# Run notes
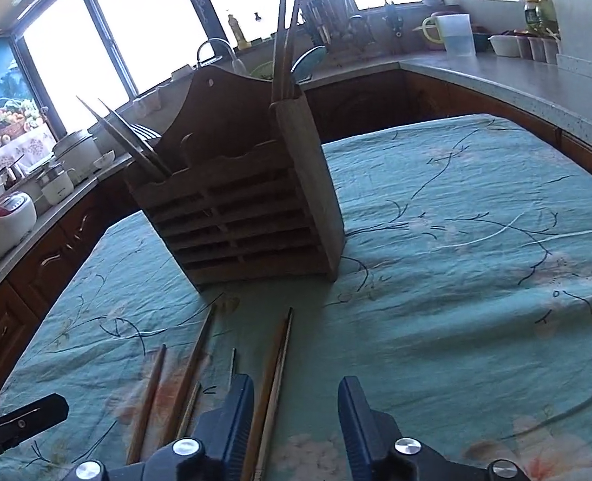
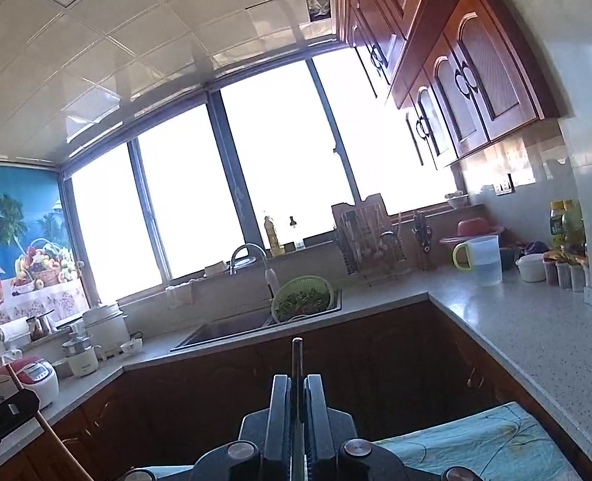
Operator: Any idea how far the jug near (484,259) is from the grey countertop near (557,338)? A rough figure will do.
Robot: Just about 19 inches.
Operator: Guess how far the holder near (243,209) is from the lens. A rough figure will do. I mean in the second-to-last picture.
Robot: 9 inches from the camera.
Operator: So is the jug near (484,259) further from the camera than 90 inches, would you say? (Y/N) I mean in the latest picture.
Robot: N
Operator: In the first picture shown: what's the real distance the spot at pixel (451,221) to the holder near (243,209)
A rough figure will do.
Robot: Just about 6 inches.
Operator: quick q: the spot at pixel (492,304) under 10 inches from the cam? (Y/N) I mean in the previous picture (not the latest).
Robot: Y
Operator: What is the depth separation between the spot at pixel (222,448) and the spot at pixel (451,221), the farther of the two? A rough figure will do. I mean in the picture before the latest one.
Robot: Approximately 7 inches.
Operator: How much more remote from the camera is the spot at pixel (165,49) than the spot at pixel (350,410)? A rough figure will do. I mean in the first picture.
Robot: The spot at pixel (165,49) sits 58 inches further back.
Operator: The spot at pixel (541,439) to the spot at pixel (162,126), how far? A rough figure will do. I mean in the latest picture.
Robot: The distance is about 88 inches.
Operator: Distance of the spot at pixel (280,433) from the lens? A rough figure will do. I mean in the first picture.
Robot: Looks like 6 inches.
